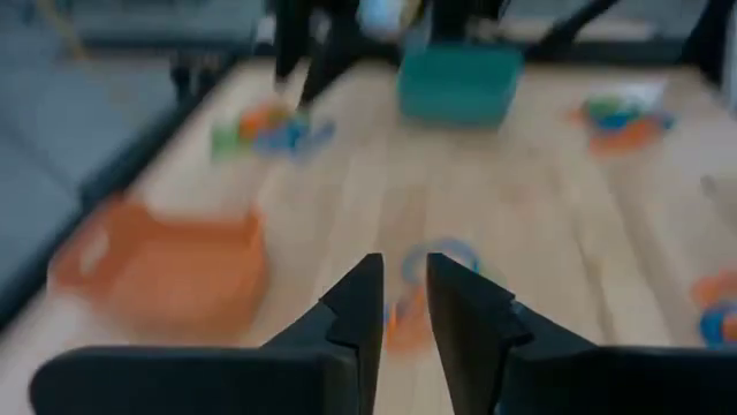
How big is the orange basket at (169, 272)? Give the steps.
Actual span ≈ 16.3 cm
Edge pixels: (52, 261), (266, 280)
Span in the image = √((266 − 52)² + (280 − 261)²) = 215 px
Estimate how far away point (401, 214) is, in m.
0.381
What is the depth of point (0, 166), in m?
1.968
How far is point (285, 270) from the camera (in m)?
0.342
